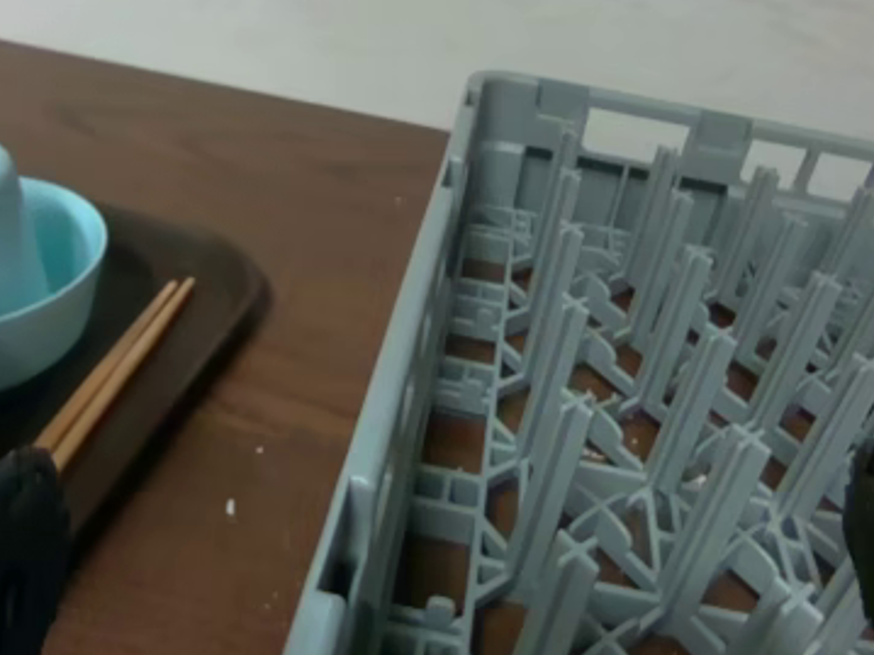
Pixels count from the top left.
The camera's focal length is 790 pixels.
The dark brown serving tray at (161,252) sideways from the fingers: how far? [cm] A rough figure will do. left 15cm
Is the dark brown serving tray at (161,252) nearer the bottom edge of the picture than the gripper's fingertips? no
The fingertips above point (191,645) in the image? yes
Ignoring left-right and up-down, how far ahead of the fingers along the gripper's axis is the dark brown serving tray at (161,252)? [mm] approximately 294mm
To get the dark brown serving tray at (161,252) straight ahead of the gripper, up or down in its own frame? down
